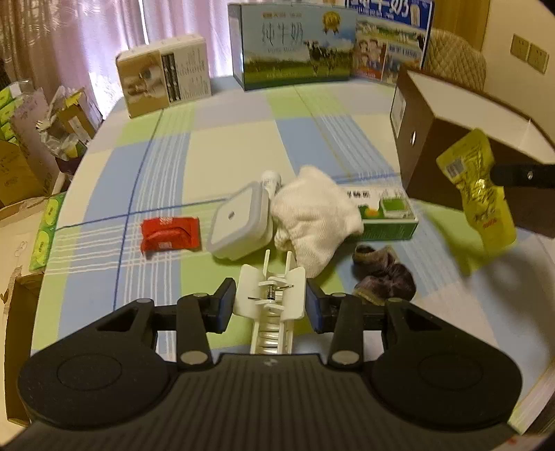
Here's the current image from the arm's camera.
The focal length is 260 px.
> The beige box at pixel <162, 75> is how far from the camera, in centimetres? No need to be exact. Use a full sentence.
The beige box at pixel <162, 75> lies at roughly 42 cm from the camera.
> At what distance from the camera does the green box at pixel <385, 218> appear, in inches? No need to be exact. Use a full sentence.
The camera sees the green box at pixel <385, 218> at a depth of 10 in.
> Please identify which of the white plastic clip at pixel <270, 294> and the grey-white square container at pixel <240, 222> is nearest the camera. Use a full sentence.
Of the white plastic clip at pixel <270, 294> and the grey-white square container at pixel <240, 222>, the camera is closer to the white plastic clip.
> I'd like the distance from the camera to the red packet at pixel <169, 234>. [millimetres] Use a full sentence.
In this image, the depth of the red packet at pixel <169, 234> is roughly 247 mm.
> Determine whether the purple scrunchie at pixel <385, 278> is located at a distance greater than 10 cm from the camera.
yes
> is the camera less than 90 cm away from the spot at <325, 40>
yes
